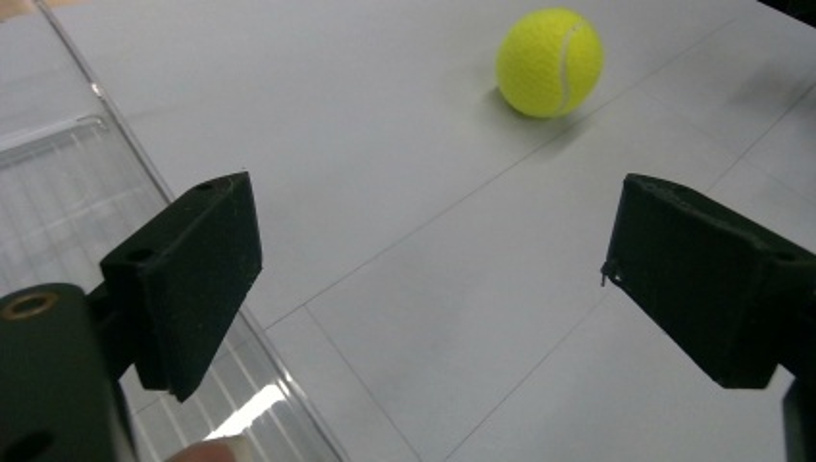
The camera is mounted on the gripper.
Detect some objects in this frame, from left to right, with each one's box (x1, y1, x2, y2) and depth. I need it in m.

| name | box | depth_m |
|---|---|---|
| clear plastic tray | [0, 2, 344, 462] | 0.212 |
| yellow tennis ball | [497, 8, 604, 117] | 0.244 |

